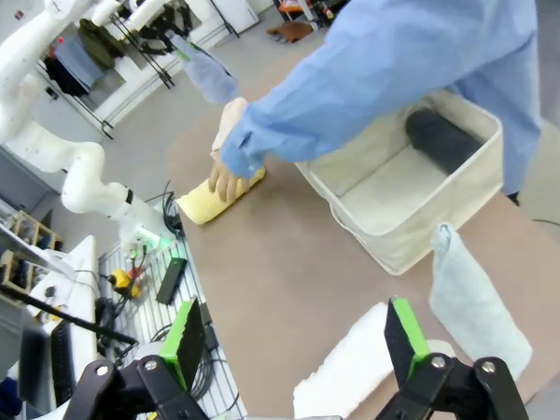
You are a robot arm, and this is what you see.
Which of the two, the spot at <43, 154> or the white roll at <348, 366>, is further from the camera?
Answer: spot at <43, 154>
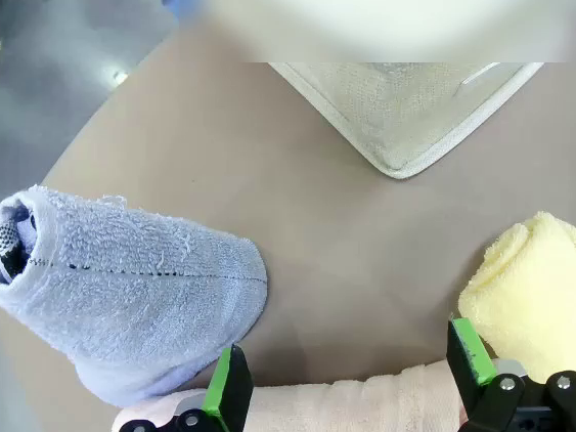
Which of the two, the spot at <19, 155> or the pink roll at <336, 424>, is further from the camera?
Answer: spot at <19, 155>
